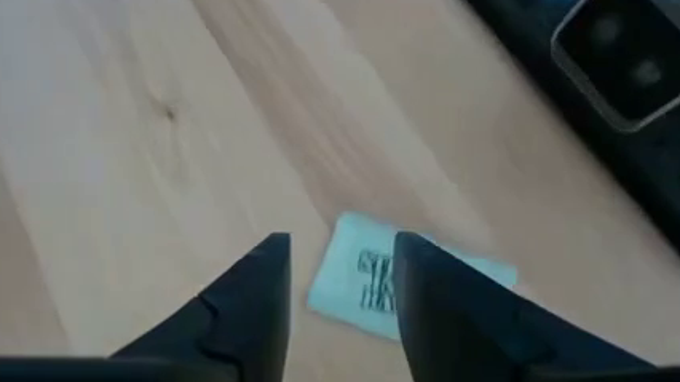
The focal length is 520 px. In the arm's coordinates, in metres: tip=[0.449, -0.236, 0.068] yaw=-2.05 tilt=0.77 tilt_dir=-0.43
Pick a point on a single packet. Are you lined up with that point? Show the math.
Single packet: pixel (343, 275)
Where the gripper would land, going straight down: (329, 309)
Gap right in the picture ≈ 0.005 m
Gap up in the picture ≈ 0.010 m
Picture right, in the arm's axes = (cos(yaw), sin(yaw)) = (cos(-2.05), sin(-2.05)) = (-0.461, -0.887)
Picture up, in the arm's axes = (-sin(yaw), cos(yaw)) = (0.887, -0.461)
Move = gap right · picture right + gap up · picture up = 0.005 · (-0.461, -0.887) + 0.010 · (0.887, -0.461) = (0.007, -0.009) m
Goal = tip + move = (0.449, -0.236) + (0.007, -0.009) = (0.456, -0.245) m
Distance to move = √(0.007² + (-0.009)²) = 0.011 m
Lined up (within 0.02 m)? 0.011 < 0.02, so yes
